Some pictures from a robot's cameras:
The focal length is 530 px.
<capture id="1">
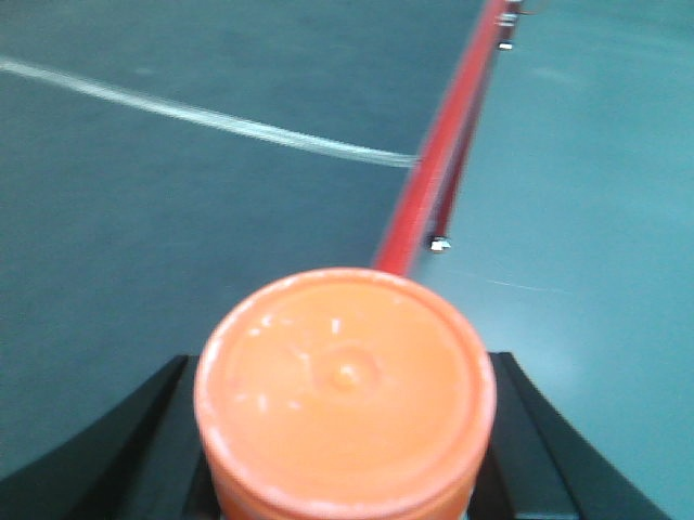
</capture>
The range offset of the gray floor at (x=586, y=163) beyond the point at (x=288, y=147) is 128 cm.
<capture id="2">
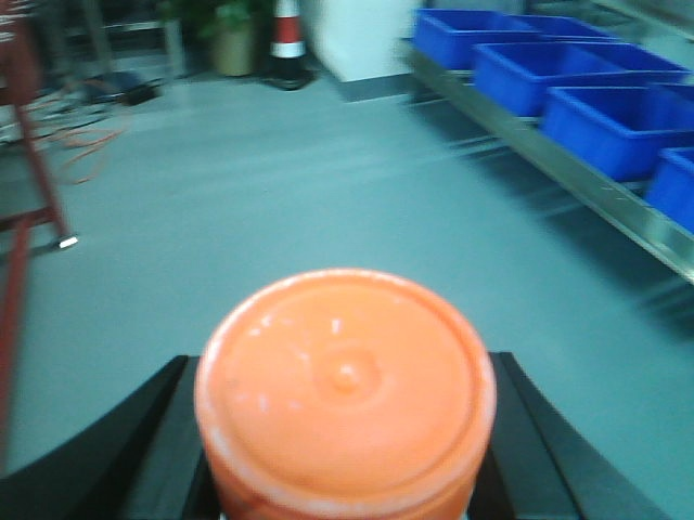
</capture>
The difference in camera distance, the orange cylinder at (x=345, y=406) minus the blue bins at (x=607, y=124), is -146 cm.
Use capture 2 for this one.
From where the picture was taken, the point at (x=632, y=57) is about 210 cm away.
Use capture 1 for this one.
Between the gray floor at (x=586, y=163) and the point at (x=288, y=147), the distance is 162 cm.
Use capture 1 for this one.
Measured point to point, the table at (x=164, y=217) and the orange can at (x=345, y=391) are 55 cm apart.
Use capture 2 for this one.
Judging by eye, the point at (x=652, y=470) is 126 cm from the camera.
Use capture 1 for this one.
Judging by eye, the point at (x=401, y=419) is 9 cm from the camera.
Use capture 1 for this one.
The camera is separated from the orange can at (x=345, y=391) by 9 cm.
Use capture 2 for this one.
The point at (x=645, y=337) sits 157 cm from the camera.
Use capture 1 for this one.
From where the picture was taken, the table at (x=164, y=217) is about 60 cm away.
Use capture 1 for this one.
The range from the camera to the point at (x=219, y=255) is 56 cm.
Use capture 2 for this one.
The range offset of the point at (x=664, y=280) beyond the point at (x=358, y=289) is 166 cm.
